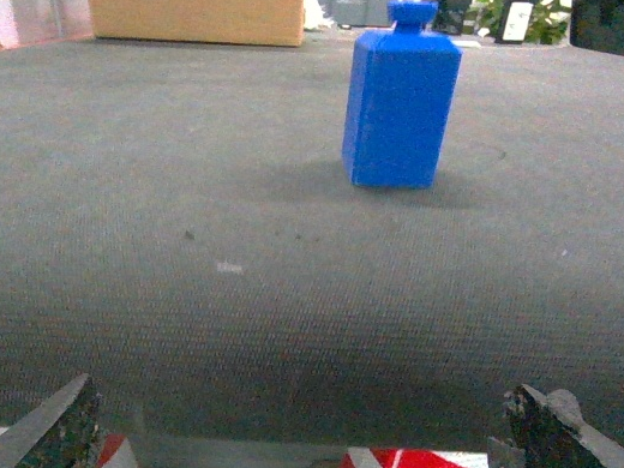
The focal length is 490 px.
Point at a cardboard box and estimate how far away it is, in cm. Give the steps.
Location: (264, 18)
Edge pixels: (93, 19), (303, 19)
Size in the image = 303 − 93 = 210 px
Physical size ≈ 44.9 cm
Distance = focal length × physical size ÷ size in the image = 490 × 44.9 ÷ 210 = 104.8 cm
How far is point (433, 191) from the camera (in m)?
0.270
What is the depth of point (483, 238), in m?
0.223
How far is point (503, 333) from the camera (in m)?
0.183
